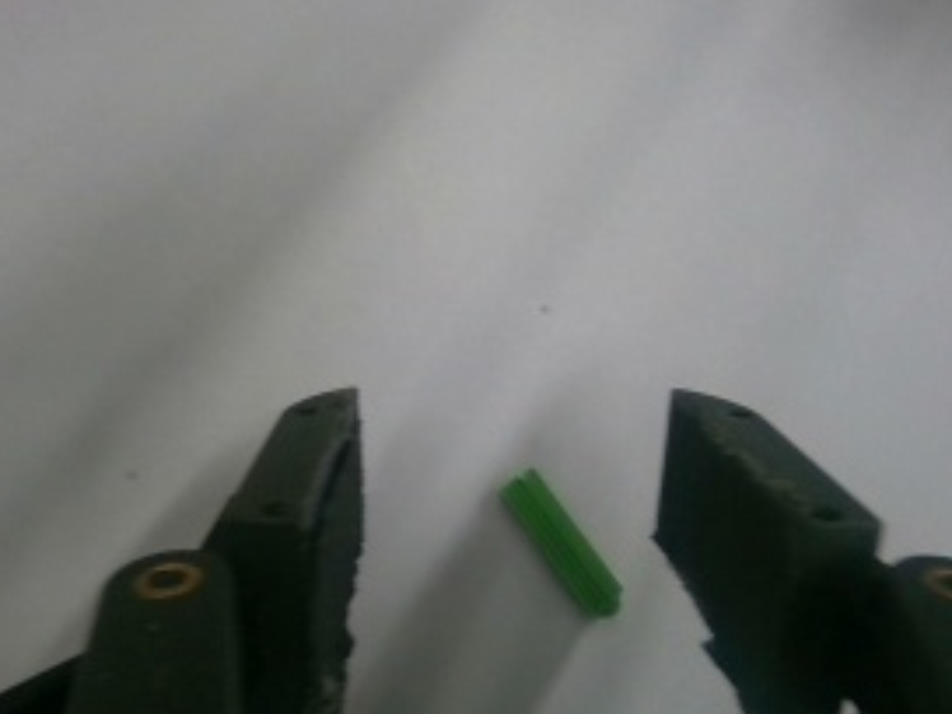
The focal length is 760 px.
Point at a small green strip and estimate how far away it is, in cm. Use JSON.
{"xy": [558, 537], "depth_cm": 11.9}
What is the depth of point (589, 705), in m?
0.113
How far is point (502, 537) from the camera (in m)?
0.120
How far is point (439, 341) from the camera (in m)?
0.130
